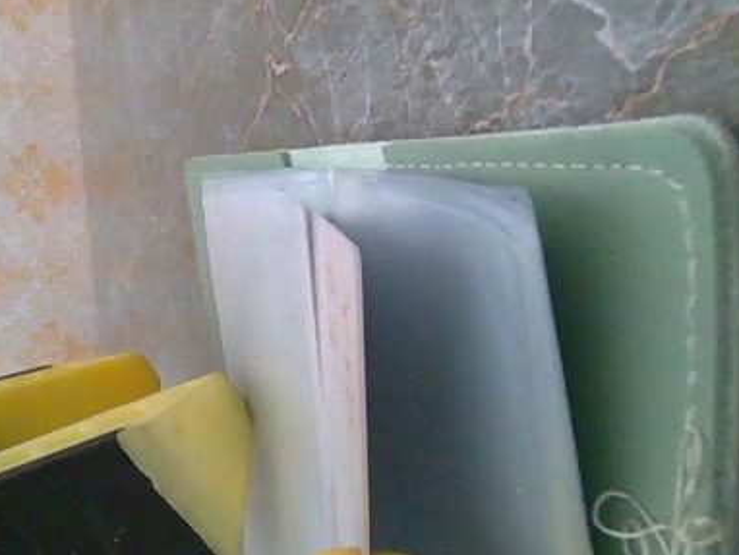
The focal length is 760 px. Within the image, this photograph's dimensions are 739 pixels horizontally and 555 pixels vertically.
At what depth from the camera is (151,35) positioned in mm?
276

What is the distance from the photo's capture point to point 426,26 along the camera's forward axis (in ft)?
0.338

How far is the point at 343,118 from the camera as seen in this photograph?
13.1 cm

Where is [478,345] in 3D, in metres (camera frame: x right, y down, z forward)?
(0.013, 0.008, 0.088)

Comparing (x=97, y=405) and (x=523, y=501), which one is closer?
(x=523, y=501)

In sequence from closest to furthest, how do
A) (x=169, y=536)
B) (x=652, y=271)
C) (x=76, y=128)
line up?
1. (x=652, y=271)
2. (x=169, y=536)
3. (x=76, y=128)

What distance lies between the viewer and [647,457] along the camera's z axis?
0.068 m

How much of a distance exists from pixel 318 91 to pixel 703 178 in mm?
92

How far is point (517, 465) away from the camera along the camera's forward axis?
0.084 meters

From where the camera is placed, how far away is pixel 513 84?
0.286ft

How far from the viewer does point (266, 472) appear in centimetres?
16.4

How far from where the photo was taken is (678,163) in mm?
61

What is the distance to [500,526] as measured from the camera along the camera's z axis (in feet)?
0.293

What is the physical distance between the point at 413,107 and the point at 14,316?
57.8cm

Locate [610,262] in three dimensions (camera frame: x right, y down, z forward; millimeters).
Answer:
(22, -1, 70)

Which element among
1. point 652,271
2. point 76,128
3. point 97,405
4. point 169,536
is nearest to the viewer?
point 652,271

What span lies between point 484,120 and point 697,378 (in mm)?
44

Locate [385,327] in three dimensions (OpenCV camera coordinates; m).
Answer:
(0.002, 0.007, 0.106)

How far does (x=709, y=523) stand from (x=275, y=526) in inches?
4.57

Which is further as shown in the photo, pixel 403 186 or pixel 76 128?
pixel 76 128

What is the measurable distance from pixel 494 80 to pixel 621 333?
0.118 ft

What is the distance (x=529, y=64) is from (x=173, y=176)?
0.206m
